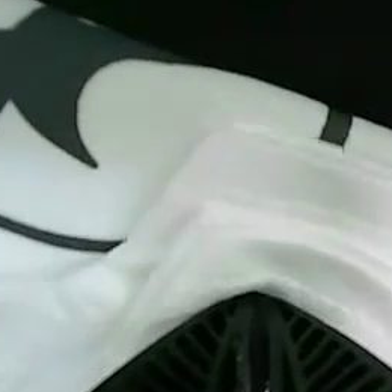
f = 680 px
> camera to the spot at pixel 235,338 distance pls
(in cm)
11.6
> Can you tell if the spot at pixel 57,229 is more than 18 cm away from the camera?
no
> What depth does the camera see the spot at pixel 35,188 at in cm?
12.4
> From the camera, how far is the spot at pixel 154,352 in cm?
11.1
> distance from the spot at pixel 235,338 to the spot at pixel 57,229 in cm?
3.7
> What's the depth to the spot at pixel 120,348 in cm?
12.9
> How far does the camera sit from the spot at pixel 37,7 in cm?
11.9
